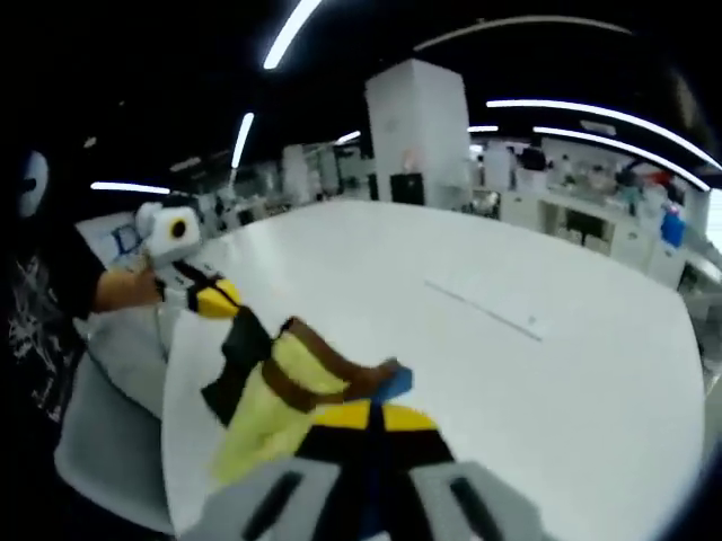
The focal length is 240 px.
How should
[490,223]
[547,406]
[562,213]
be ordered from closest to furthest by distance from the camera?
[547,406]
[490,223]
[562,213]

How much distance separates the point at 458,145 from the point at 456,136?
131mm

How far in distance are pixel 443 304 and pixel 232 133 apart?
18.830 feet

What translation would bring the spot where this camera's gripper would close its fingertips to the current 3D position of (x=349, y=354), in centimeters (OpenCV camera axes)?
(-4.2, 3.6, 21.8)

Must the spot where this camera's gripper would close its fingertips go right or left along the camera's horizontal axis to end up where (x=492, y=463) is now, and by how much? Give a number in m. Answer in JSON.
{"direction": "right", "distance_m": 0.112}

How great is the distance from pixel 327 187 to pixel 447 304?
20.311ft

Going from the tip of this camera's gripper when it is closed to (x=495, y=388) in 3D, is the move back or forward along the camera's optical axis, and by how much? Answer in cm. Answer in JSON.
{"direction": "forward", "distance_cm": 12.5}

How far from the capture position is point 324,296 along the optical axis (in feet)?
1.654

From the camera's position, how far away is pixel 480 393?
250 millimetres

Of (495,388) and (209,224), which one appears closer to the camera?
(495,388)

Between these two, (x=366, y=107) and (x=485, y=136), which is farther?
(x=485, y=136)

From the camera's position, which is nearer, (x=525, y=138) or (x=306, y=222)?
(x=306, y=222)

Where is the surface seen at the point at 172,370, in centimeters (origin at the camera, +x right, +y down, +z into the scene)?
(-38.8, 15.0, 32.9)

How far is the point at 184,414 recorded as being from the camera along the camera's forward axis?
0.245 meters

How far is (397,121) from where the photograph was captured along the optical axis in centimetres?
239.9

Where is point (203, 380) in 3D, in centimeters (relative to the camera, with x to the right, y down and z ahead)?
(-28.1, 14.7, 31.1)

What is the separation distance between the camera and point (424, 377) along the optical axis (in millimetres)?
291

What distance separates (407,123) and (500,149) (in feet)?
3.904

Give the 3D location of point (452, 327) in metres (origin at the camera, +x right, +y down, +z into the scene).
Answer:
(0.135, 0.055, 0.367)

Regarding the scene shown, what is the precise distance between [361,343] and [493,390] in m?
0.207

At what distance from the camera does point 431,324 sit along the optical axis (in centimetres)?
38.4

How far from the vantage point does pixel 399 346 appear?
347mm

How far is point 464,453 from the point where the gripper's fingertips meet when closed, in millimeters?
151

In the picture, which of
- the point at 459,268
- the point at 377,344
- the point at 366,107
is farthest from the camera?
the point at 366,107

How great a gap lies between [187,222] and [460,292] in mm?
474

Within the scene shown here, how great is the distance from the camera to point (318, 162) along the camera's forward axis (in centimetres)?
544.0

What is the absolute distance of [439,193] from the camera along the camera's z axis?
2.641 m
